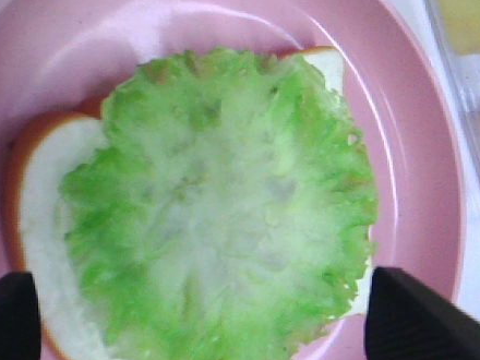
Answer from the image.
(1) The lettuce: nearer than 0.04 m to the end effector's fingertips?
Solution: nope
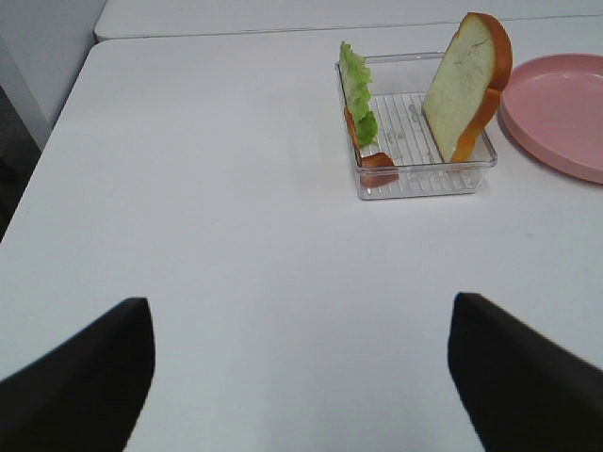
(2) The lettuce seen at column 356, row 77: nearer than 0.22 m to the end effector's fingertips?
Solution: nope
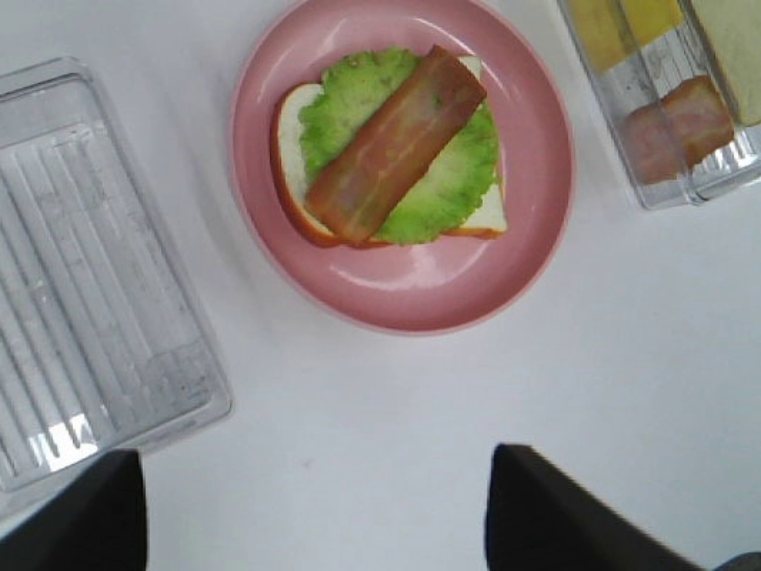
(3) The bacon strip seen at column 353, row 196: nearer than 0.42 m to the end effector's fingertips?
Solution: yep
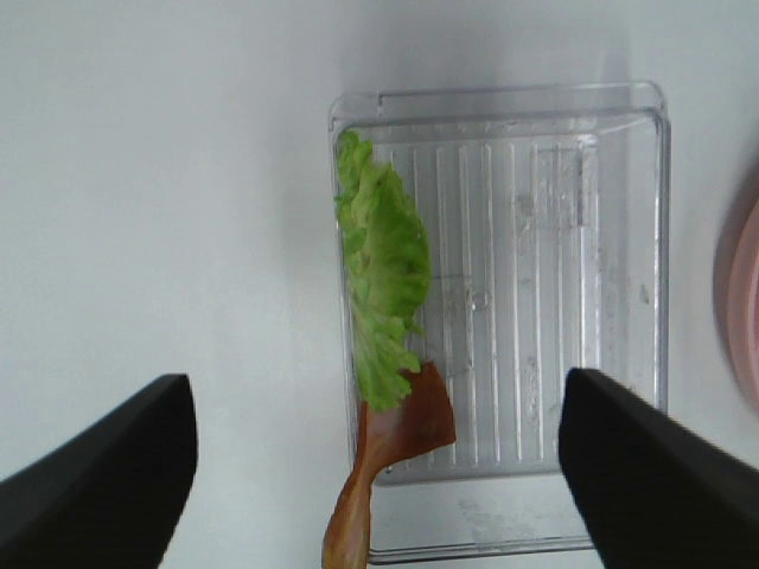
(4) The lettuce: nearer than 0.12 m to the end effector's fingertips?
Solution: nope
